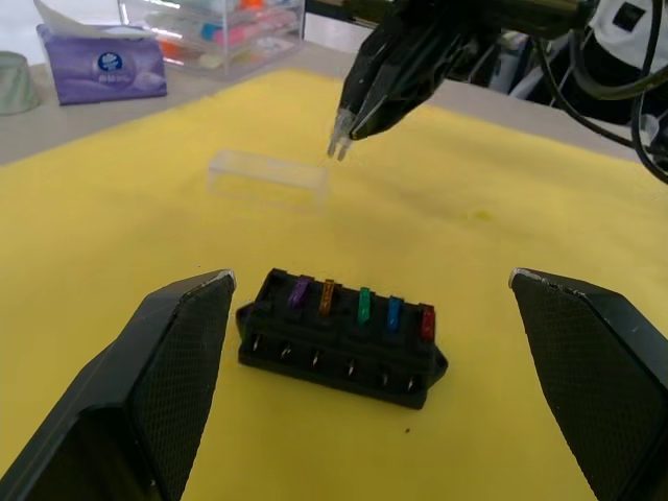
Comparing how far point column 190, row 72 and point column 351, row 335 are from the camera, the farther is point column 190, row 72.
From the lens, point column 329, row 323 is about 20 cm away.
Point column 53, row 32 lies at a distance from point column 222, row 25 of about 20 cm.
From the viewpoint of this photo, point column 499, row 230 is 34 cm away.
Of the two, point column 53, row 32 and point column 265, row 341, the one nearest the camera is point column 265, row 341.
